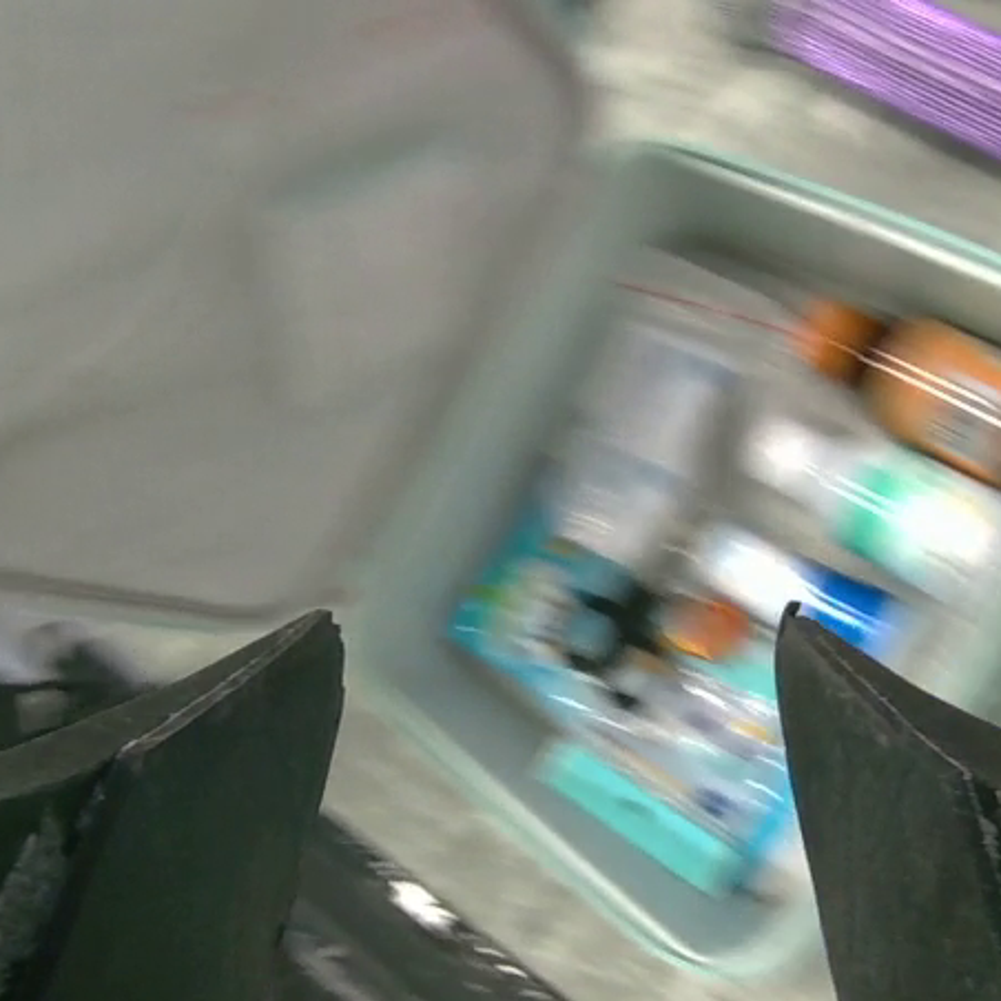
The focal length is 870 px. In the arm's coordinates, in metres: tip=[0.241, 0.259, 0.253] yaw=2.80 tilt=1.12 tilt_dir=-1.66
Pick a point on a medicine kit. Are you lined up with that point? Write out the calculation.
Medicine kit: at (302, 320)
Where the gripper would land, going straight down: (852, 668)
Error right in the picture ≈ -0.134 m
Error up in the picture ≈ 0.111 m
Picture right, in the arm's axes = (cos(yaw), sin(yaw)) = (cos(2.80), sin(2.80)) = (-0.942, 0.335)
Picture up, in the arm's axes = (-sin(yaw), cos(yaw)) = (-0.335, -0.942)
Move = error right · picture right + error up · picture up = -0.134 · (-0.942, 0.335) + 0.111 · (-0.335, -0.942) = (0.089, -0.149) m
Target = tip + move = (0.241, 0.259) + (0.089, -0.149) = (0.330, 0.110) m
Distance to move = √(0.089² + (-0.149)²) = 0.174 m
Lined up (within 0.02 m)? 0.174 ≥ 0.02, so no
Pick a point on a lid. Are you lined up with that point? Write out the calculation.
Lid: at (195, 244)
Where the gripper would land, going straight down: (852, 668)
Error right in the picture ≈ -0.130 m
Error up in the picture ≈ 0.116 m
Picture right, in the arm's axes = (cos(yaw), sin(yaw)) = (cos(2.80), sin(2.80)) = (-0.942, 0.335)
Picture up, in the arm's axes = (-sin(yaw), cos(yaw)) = (-0.335, -0.942)
Move = error right · picture right + error up · picture up = -0.130 · (-0.942, 0.335) + 0.116 · (-0.335, -0.942) = (0.084, -0.153) m
Target = tip + move = (0.241, 0.259) + (0.084, -0.153) = (0.325, 0.106) m
Distance to move = √(0.084² + (-0.153)²) = 0.175 m
Lined up (within 0.02 m)? 0.175 ≥ 0.02, so no
